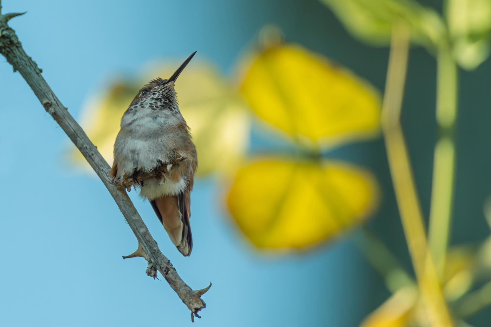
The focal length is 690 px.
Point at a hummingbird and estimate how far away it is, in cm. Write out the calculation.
Location: (156, 149)
Edges: (147, 83), (184, 255)
Apparent span = √((184 - 147)² + (255 - 83)²) = 176 px
Physical span ≈ 6.7 cm
Depth = focal length × physical span / apparent span = 690 × 6.7 / 176 = 26.3 cm
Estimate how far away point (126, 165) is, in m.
0.247
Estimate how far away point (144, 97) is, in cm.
28.2
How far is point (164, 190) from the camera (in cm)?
26.5
